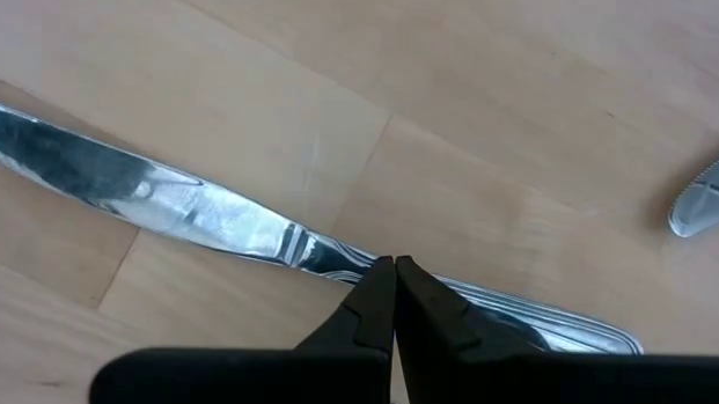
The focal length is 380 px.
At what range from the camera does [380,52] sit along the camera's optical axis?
0.363ft

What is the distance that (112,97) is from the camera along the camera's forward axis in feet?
0.347

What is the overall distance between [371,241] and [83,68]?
0.096m

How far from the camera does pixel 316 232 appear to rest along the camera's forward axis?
10.7 centimetres

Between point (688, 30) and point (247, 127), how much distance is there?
139 millimetres

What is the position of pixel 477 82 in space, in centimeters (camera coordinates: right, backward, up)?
(3.5, -11.2, 3.6)

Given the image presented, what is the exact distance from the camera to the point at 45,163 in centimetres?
10.0

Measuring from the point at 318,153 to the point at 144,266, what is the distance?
0.190 feet

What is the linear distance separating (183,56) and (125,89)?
1.9 cm

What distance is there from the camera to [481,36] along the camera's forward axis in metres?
0.113

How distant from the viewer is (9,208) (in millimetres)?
101

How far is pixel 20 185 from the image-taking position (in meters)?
0.102

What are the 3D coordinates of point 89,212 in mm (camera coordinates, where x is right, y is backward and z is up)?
(-75, -102, -3)

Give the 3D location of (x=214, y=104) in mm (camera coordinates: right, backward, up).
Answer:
(-42, -107, 28)

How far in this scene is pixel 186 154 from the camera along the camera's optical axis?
0.106m

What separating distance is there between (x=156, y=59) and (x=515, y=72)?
106mm

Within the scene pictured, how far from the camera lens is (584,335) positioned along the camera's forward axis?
10.7 centimetres

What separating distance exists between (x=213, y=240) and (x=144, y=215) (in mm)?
20
